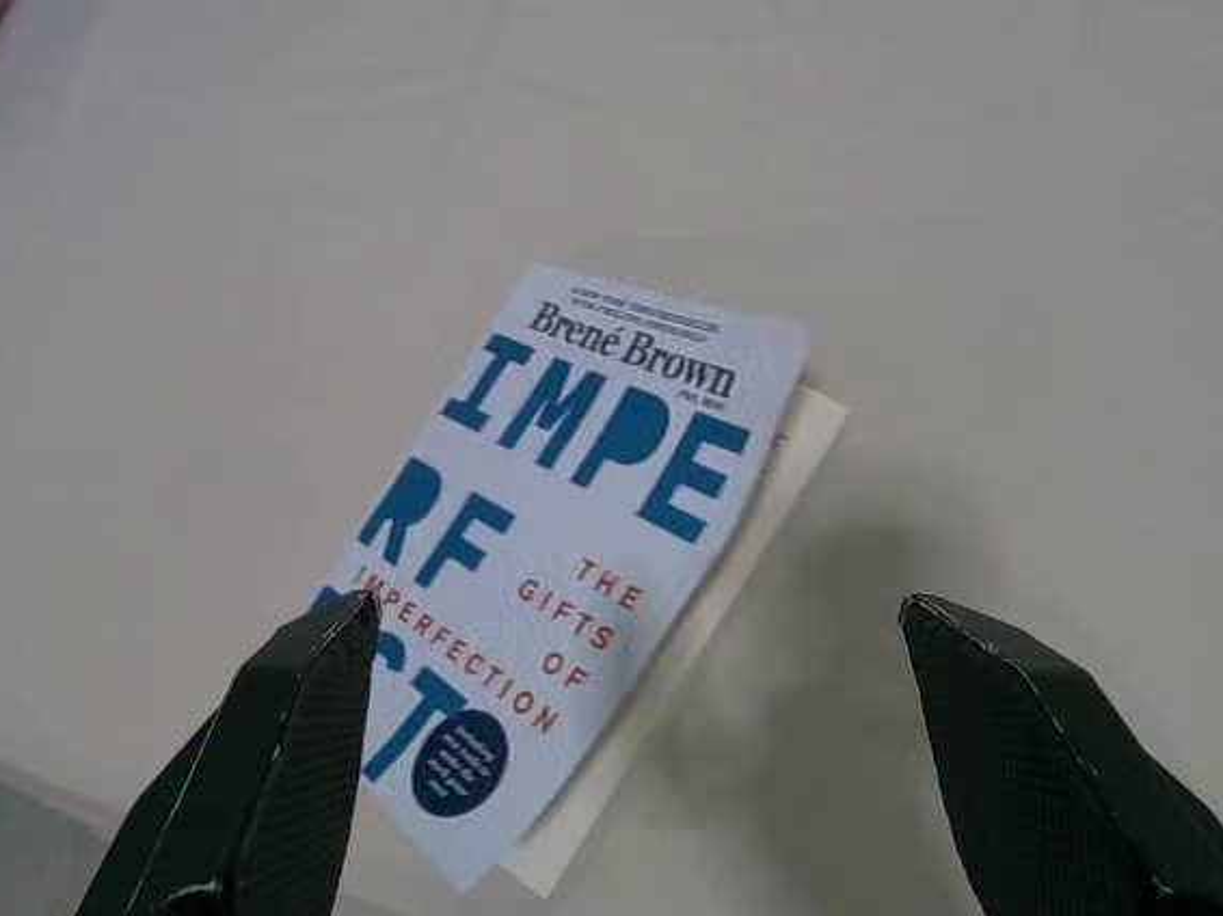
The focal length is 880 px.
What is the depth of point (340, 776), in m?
0.091
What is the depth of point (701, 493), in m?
0.276
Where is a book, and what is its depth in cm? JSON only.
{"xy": [569, 584], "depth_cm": 28.0}
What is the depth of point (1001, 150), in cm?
32.4
